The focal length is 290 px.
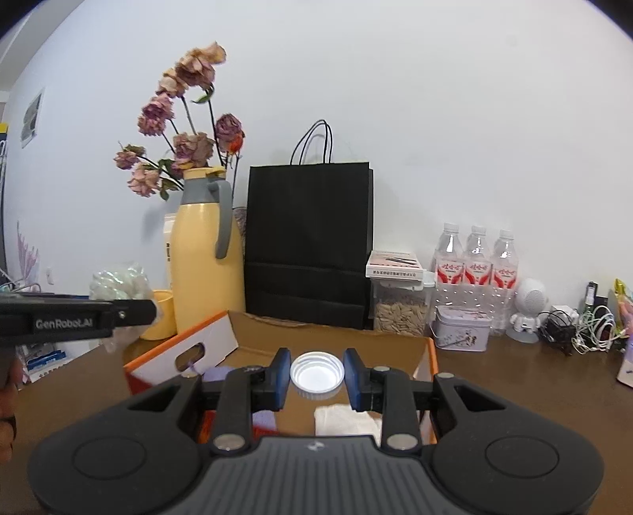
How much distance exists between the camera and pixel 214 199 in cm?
46.6

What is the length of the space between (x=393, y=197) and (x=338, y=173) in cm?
15.5

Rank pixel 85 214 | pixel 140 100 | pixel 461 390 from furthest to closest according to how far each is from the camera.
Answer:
1. pixel 85 214
2. pixel 140 100
3. pixel 461 390

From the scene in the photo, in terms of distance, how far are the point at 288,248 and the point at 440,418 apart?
0.52m

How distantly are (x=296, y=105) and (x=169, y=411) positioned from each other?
2.308ft

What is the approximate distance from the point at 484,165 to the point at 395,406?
632 mm

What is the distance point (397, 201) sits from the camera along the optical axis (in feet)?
1.96

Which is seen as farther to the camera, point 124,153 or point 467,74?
point 124,153

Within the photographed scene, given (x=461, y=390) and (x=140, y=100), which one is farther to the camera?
(x=140, y=100)

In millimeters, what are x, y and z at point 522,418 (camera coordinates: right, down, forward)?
(51, 33, 55)

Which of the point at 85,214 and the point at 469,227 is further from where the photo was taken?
the point at 85,214

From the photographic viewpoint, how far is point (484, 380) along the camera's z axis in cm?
39.1

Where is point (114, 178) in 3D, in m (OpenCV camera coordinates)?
(-0.719, -0.379, 0.811)

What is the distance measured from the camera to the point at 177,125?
69.2 cm

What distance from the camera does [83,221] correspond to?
911 millimetres

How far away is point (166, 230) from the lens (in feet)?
1.84

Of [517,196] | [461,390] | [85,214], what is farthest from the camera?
[85,214]

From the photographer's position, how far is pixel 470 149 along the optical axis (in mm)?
522

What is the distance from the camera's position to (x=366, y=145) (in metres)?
0.59

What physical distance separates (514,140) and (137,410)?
2.407ft

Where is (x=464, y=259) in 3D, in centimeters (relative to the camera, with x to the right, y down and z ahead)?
(30.3, -5.4, 55.3)

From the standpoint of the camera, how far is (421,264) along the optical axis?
613 millimetres

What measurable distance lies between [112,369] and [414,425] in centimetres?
49.7
